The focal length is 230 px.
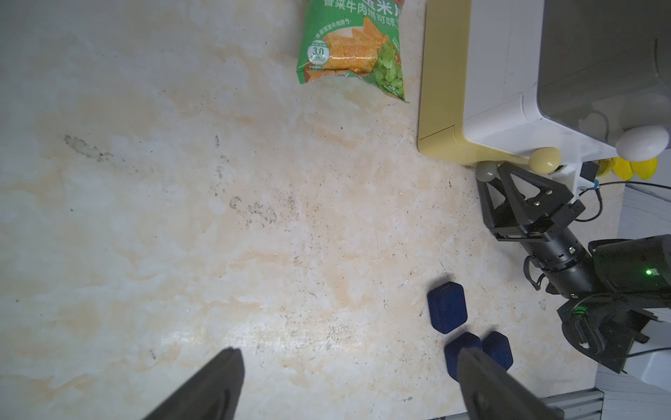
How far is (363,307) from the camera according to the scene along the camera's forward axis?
0.988 feet

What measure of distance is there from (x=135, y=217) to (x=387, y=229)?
263mm

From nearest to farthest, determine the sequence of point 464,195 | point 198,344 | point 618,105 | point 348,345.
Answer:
point 618,105, point 198,344, point 348,345, point 464,195

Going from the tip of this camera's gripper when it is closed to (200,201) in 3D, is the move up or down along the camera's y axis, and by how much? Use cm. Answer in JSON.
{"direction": "up", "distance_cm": 6.9}

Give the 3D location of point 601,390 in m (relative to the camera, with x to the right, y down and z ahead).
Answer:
(0.646, 0.390, 0.580)

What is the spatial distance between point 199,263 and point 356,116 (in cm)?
22.8

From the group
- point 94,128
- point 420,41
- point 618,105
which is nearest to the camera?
point 618,105

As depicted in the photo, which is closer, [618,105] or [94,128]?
[618,105]

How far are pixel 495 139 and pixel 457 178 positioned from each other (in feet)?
0.365

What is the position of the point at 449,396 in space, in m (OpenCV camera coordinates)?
(0.168, 0.257, 0.371)

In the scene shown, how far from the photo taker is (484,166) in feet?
1.058

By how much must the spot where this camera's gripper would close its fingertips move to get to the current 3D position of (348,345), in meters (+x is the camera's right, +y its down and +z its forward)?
(0.006, 0.094, 0.199)

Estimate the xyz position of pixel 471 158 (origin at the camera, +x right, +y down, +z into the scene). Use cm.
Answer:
(17.4, -8.1, 31.7)

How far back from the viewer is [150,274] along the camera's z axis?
0.690ft

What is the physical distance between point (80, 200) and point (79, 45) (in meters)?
0.114

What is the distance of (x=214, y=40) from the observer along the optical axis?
220 mm

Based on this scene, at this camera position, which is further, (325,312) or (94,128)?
(325,312)

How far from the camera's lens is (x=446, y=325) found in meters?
0.329

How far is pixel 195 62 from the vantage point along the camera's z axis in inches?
8.48

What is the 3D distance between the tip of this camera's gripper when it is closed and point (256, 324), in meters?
0.186

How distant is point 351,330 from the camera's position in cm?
29.5

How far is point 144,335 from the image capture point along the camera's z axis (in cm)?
21.1

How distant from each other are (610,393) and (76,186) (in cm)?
106.2

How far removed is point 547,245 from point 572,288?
7.3 cm

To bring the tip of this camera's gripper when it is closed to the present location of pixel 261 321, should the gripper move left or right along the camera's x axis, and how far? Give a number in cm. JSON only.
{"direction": "left", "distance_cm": 8.7}

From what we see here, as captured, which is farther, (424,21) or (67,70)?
(424,21)

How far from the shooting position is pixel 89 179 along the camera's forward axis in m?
0.191
